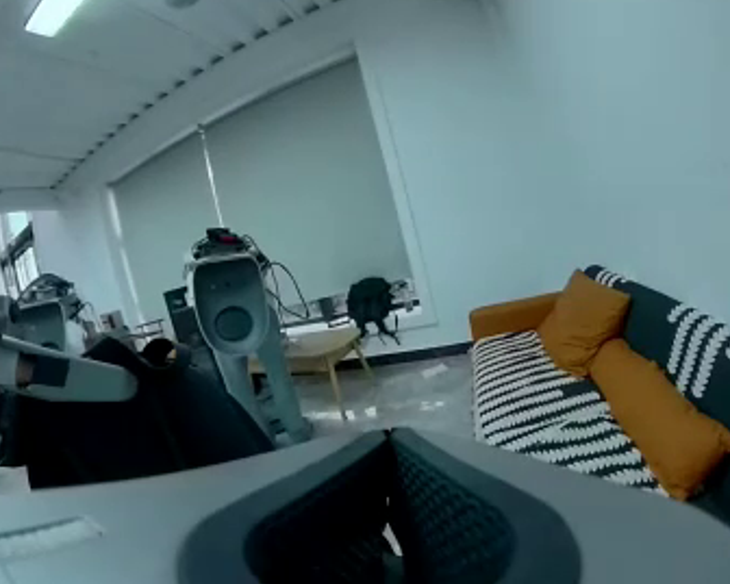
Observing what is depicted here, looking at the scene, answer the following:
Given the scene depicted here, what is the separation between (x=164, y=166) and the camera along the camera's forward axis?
3.027 meters

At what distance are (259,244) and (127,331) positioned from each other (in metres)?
2.212

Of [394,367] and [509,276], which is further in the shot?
[394,367]

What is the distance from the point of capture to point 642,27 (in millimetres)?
525

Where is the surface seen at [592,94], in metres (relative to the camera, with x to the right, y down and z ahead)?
(0.841, -0.740, 0.941)

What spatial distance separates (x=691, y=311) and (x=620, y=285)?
42.4 cm

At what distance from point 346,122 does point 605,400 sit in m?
2.452

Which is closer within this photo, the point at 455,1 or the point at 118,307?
the point at 455,1

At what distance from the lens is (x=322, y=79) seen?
2.361 m

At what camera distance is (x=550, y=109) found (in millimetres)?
1393

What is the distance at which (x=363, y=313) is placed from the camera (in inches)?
102.21

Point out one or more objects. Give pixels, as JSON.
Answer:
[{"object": "backpack", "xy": [150, 417]}]

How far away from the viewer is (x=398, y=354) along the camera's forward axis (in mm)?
2561

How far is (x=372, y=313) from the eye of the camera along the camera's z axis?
8.410ft

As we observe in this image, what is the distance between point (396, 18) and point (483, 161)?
1257 millimetres

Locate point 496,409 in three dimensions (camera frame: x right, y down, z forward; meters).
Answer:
(0.444, 0.407, 1.039)

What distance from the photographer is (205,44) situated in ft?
6.855

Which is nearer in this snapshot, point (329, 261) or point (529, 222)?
point (529, 222)
